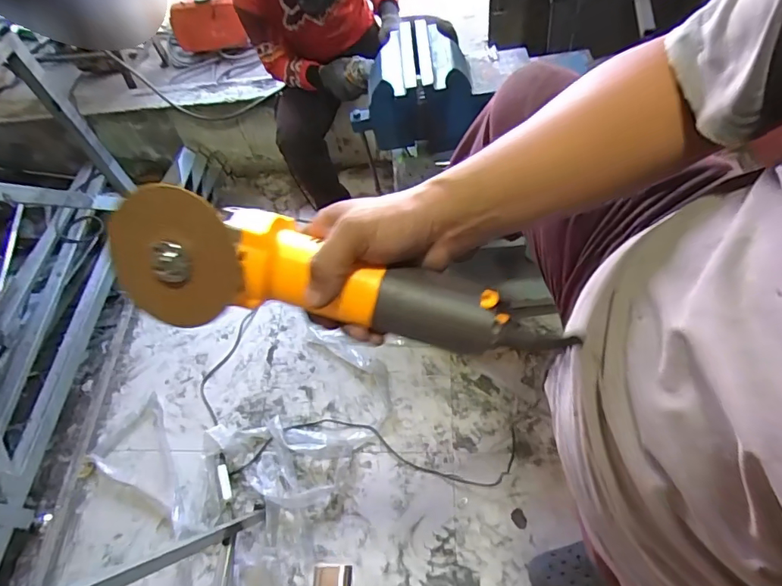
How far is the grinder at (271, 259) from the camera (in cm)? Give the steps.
Opposite edges: (109, 218), (581, 342)
Actual size ≈ 36.4 cm
Size in pixels = √((581 - 109)² + (342 - 218)²) = 488 px
Focal length ≈ 490 px
Distance from the camera = focal length × actual size / size in pixels = 490 × 36.4 / 488 = 36.5 cm
